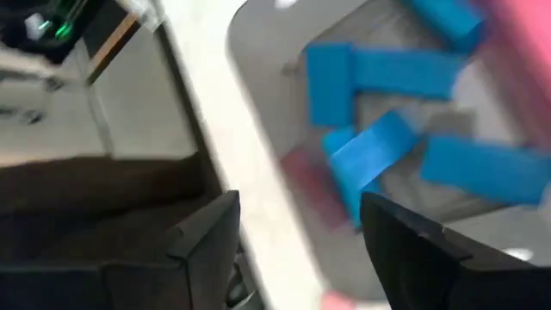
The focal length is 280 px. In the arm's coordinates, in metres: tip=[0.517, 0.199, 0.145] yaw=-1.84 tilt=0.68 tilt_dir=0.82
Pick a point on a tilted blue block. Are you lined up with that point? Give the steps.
Tilted blue block: pixel (372, 153)
Where the gripper would land, going straight down: (377, 174)
Offset right in the image ≈ -0.004 m
Offset up in the image ≈ 0.014 m
Image right, in the arm's axes = (cos(yaw), sin(yaw)) = (cos(-1.84), sin(-1.84)) = (-0.266, -0.964)
Image up, in the arm's axes = (-sin(yaw), cos(yaw)) = (0.964, -0.266)
Move = offset right * image right + offset up * image up = -0.004 * (-0.266, -0.964) + 0.014 * (0.964, -0.266) = (0.015, 0.000) m
Target = tip + move = (0.517, 0.199) + (0.015, 0.000) = (0.532, 0.199) m
Length of the move = sqrt(0.015^2 + 0.000^2) = 0.015 m
Lined up (within 0.02 m)? 0.015 < 0.02, so yes
